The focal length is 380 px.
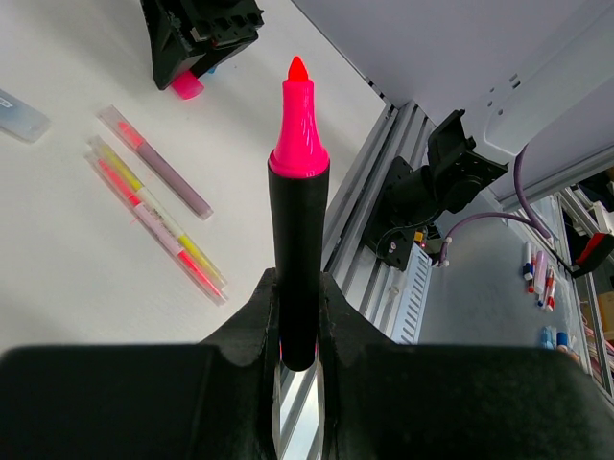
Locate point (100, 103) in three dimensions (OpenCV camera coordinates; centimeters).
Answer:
(-17.3, -10.8, 30.8)

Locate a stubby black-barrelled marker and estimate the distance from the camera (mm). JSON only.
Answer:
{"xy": [299, 240], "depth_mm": 104}

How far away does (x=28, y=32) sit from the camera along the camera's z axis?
0.30 metres

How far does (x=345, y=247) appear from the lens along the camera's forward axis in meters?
0.42

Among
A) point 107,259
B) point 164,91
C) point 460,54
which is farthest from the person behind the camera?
point 460,54

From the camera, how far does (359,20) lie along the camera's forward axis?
668 mm

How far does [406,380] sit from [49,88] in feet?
1.15

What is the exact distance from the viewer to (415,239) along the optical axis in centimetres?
52.5

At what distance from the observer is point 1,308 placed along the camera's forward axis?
0.701ft

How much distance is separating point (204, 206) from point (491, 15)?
1.888 feet

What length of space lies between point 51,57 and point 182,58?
0.349 feet

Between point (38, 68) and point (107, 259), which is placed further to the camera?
point (38, 68)

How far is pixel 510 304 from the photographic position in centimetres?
61.6

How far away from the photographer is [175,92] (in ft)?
1.19

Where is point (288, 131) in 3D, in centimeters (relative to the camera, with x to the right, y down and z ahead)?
(-0.5, -2.5, 9.3)

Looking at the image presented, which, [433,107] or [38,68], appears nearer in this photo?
[38,68]

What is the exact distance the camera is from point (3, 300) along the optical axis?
0.707 feet
